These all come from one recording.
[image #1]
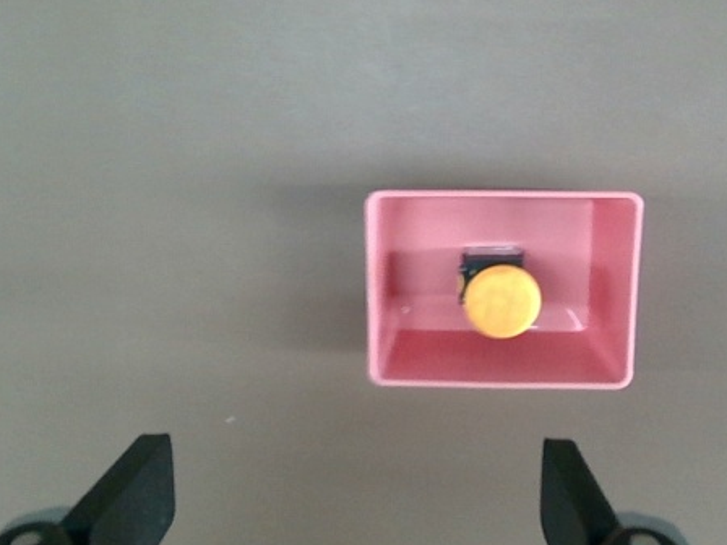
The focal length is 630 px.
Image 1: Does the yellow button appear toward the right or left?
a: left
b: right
b
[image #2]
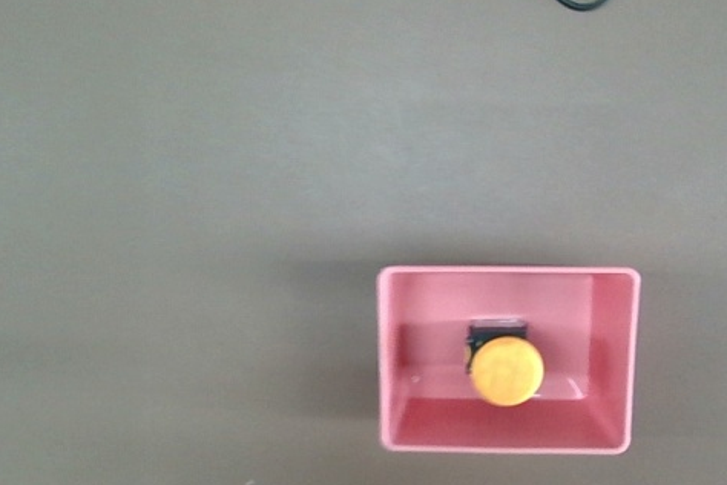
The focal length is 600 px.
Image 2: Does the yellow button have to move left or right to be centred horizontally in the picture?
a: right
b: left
b
